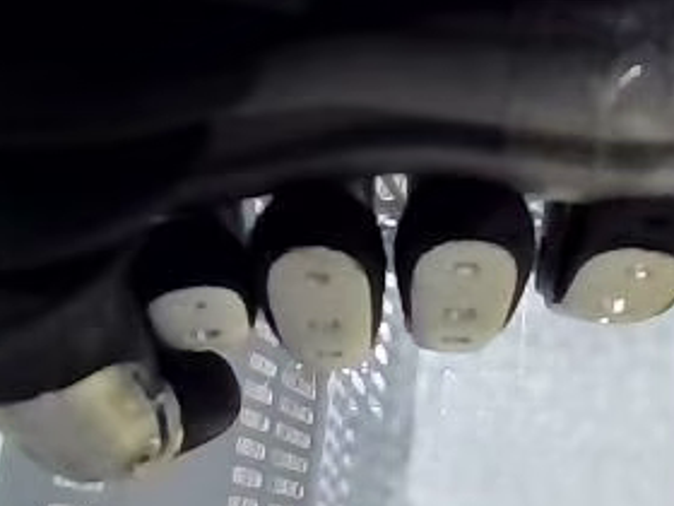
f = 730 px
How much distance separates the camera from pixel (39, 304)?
Estimated at 6.5 centimeters.

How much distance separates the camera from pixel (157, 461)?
Estimated at 9.5 centimeters.

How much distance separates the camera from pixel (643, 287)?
Estimated at 8.9 centimeters.

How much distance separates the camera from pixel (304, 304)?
Estimated at 9.1 centimeters.

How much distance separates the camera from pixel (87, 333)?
Estimated at 7.2 centimeters.

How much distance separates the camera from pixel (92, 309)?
Estimated at 7.1 centimeters.

